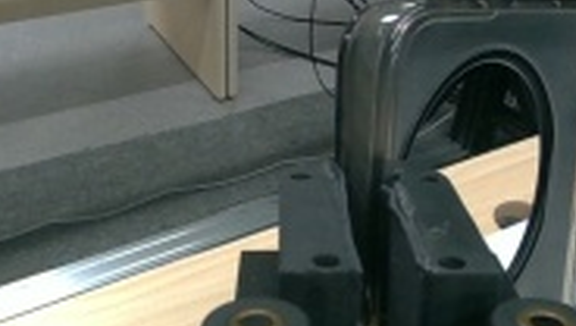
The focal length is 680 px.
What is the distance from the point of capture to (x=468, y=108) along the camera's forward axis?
1.609m

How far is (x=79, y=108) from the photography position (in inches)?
72.88

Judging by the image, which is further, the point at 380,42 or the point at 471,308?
the point at 380,42

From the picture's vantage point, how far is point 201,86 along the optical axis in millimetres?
1960

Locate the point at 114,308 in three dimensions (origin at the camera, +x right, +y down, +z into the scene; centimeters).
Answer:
(-11.5, 9.7, 45.4)

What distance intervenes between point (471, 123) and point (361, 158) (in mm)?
1582

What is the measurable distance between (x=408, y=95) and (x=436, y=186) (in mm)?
18

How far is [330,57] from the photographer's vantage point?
2.103 m

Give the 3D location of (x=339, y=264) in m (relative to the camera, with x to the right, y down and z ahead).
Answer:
(0.006, 0.012, 0.081)

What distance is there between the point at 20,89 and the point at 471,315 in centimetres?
200.1

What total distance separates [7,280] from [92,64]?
871mm

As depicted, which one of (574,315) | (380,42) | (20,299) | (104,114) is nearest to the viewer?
(574,315)

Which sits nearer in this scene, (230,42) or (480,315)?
(480,315)

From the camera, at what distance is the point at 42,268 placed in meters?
1.376

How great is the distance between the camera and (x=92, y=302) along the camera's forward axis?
1.504ft

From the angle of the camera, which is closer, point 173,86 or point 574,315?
point 574,315

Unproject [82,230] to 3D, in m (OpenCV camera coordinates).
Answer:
(-0.439, 0.145, 1.466)

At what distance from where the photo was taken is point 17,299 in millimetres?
1306

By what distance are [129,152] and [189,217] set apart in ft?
0.949

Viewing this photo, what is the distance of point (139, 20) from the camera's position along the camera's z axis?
7.467ft

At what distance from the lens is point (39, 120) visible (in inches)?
70.52

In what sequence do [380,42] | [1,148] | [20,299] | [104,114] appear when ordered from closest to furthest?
1. [380,42]
2. [20,299]
3. [1,148]
4. [104,114]
